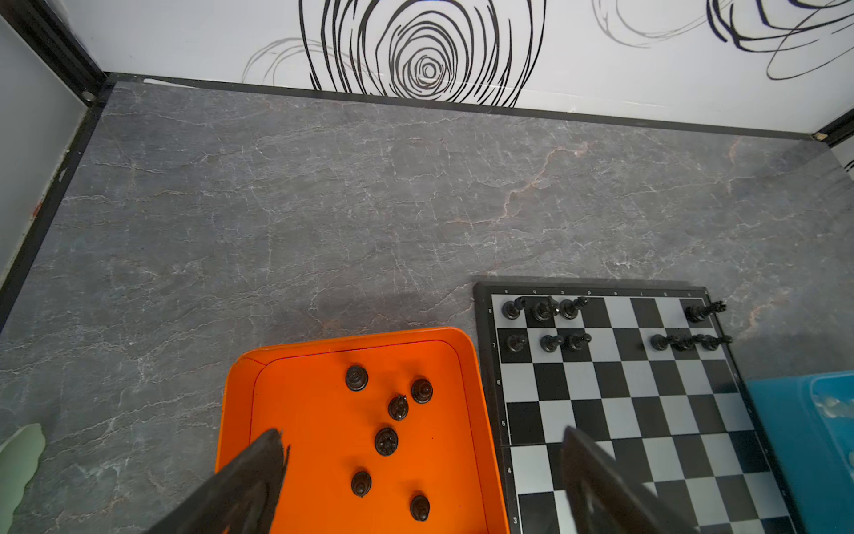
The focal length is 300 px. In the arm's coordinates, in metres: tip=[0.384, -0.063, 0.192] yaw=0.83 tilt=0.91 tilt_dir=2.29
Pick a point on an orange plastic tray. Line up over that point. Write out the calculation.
Orange plastic tray: at (240, 393)
Going straight down, the gripper lands at: (391, 430)
Gap right in the image ~ -0.115 m
Gap up in the image ~ 0.025 m
Image right, in the arm's axes = (cos(yaw), sin(yaw)) = (cos(0.83), sin(0.83)) = (0.675, 0.738)
Image up, in the arm's axes = (-sin(yaw), cos(yaw)) = (-0.738, 0.675)
Move = gap right * image right + gap up * image up = -0.115 * (0.675, 0.738) + 0.025 * (-0.738, 0.675) = (-0.096, -0.068) m
Target = tip + move = (0.384, -0.063) + (-0.096, -0.068) = (0.288, -0.131) m
Distance to move = sqrt((-0.096)**2 + (-0.068)**2) = 0.118 m
Lined up before the move (within 0.02 m)? 0.118 >= 0.02, so no
